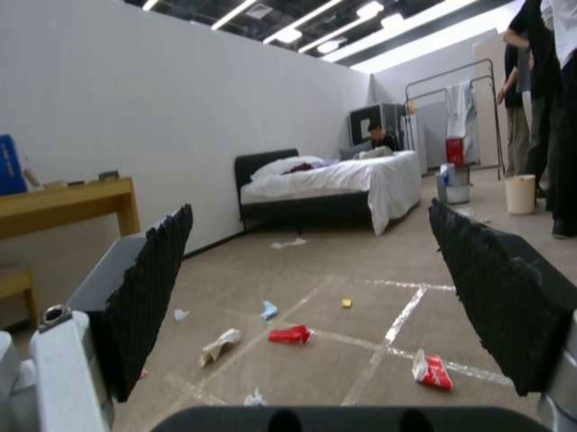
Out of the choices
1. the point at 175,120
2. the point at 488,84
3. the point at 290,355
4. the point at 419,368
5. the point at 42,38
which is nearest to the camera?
the point at 419,368

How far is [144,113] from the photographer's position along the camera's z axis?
3114 millimetres

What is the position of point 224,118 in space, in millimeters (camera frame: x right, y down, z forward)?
(-867, -969, 3921)

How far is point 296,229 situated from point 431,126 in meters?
4.235

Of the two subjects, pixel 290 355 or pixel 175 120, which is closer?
pixel 290 355

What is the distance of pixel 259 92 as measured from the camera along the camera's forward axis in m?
4.452

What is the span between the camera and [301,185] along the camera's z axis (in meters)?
3.331

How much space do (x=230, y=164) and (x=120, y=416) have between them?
303.7cm

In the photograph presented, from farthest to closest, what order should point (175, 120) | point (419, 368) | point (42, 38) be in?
point (175, 120) > point (42, 38) > point (419, 368)

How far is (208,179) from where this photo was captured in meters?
3.671

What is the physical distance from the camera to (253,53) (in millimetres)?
4403

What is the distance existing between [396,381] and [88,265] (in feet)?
8.904

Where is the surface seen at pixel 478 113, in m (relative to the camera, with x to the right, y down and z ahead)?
(3.066, -1.225, 4.705)

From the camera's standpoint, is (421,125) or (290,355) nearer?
(290,355)

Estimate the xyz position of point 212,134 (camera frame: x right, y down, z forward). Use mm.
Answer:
(-985, -772, 3754)

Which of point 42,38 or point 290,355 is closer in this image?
point 290,355

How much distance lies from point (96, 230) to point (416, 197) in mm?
3452

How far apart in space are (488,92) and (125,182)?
5103 millimetres

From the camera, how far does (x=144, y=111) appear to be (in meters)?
3.116

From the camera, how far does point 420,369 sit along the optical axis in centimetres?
100.3

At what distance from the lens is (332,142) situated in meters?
5.970

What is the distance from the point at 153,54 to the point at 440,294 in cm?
329.8

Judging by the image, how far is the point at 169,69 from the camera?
3361 mm
